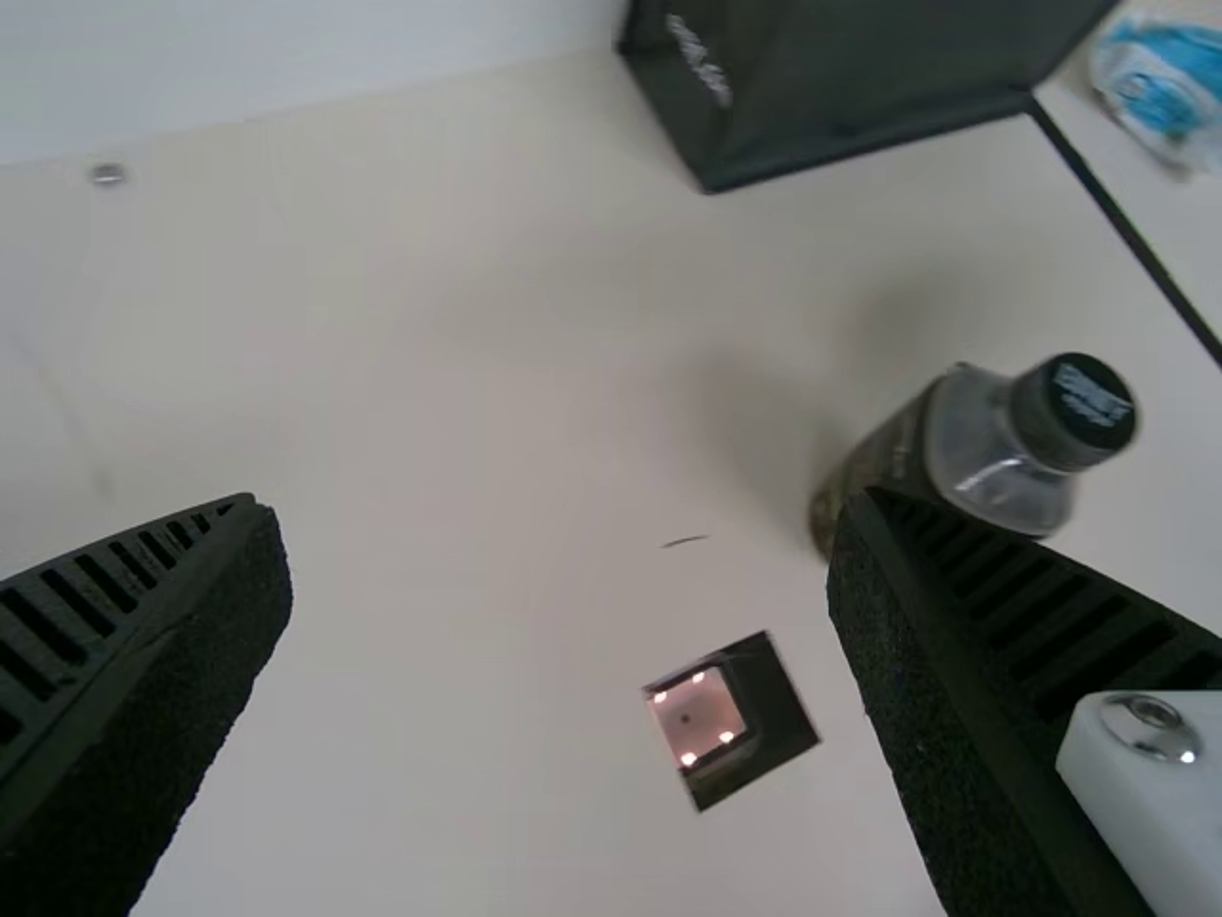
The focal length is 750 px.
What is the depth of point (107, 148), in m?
0.394
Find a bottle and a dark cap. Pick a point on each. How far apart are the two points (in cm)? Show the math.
Bottle: pixel (986, 444), depth ≈ 27.3 cm
Dark cap: pixel (1072, 405), depth ≈ 25.1 cm
Gap across the image ≈ 2.2 cm
Depth gap = 27.3 - 25.1 = 2.2 cm
Distance = sqrt(gap across the image^2 + depth gap^2) = sqrt(2.2^2 + 2.2^2) = 3.1 cm
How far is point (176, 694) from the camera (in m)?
0.083
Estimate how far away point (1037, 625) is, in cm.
8.2
